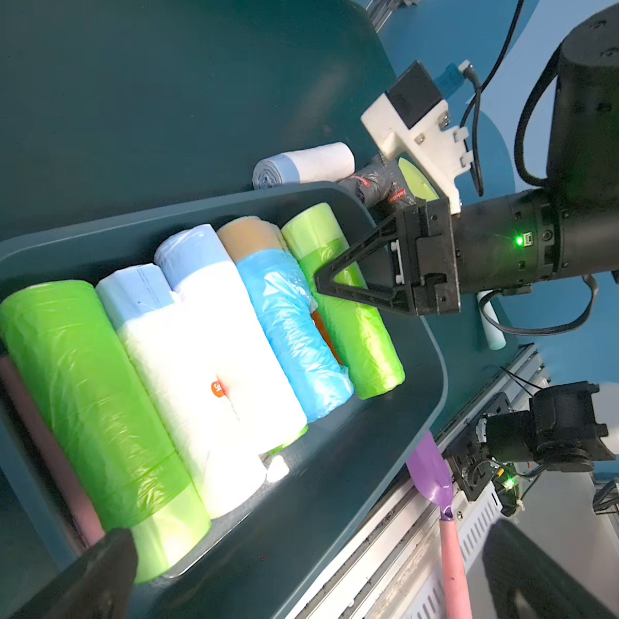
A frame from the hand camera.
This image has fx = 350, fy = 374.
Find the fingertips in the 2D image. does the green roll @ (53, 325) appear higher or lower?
higher
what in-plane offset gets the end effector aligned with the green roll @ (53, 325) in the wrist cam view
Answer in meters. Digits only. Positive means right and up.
(-0.121, 0.016)
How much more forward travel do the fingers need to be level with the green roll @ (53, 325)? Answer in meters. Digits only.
0.088
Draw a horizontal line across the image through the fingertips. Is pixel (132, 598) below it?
yes
